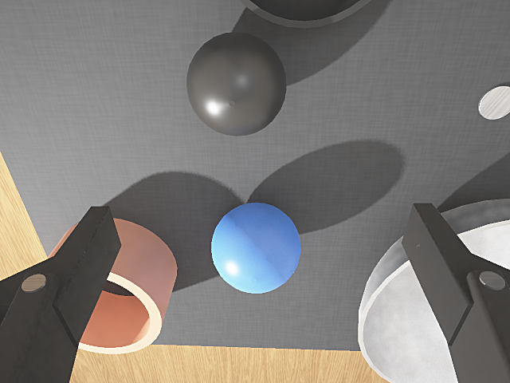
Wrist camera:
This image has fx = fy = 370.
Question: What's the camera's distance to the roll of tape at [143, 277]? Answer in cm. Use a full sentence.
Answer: From the viewpoint of this photo, the roll of tape is 24.0 centimetres away.

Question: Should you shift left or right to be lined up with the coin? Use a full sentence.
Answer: The side of the gripper that the coin is on is the right.

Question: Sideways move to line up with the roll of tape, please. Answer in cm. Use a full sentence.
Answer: Laterally, the roll of tape lies away from the gripper tips by 7.5 centimetres to the left.

